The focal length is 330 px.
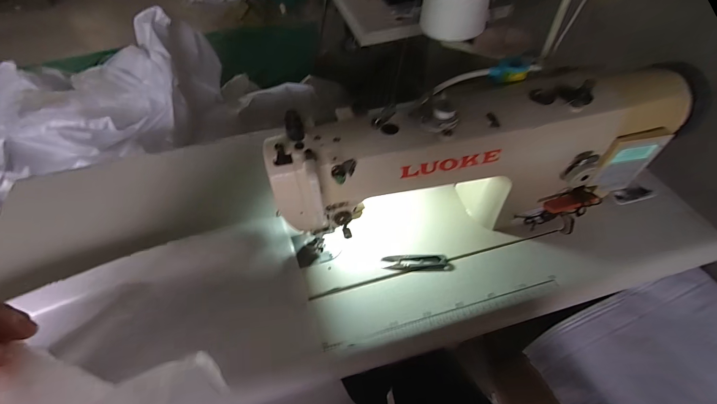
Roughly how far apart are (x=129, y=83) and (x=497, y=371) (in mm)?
1531

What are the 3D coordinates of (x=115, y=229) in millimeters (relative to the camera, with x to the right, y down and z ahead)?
(-493, 56, 661)

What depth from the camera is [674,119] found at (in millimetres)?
439

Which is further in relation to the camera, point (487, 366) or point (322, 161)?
point (487, 366)

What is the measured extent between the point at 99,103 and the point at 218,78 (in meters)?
0.465

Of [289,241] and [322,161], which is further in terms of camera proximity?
[289,241]

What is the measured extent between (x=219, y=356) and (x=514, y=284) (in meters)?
0.443

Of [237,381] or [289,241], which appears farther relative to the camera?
[289,241]

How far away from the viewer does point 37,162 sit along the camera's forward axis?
0.836 metres

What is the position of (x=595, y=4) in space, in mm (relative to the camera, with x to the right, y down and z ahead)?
(453, -377, 621)

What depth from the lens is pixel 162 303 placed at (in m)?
0.489

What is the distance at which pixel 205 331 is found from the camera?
474 millimetres

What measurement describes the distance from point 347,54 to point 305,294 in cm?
211.3

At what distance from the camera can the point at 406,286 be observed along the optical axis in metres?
0.496

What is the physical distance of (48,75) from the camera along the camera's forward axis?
1652mm

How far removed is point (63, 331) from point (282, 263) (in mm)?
310

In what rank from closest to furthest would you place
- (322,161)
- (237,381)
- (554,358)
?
1. (322,161)
2. (237,381)
3. (554,358)

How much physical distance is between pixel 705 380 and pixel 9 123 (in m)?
2.171

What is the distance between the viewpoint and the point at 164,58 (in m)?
1.049

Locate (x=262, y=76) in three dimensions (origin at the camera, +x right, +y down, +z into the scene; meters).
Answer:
(-0.682, -0.889, 2.312)

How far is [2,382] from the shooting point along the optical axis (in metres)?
0.170

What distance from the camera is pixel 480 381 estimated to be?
1121 millimetres

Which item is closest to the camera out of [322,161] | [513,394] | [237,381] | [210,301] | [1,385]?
[1,385]
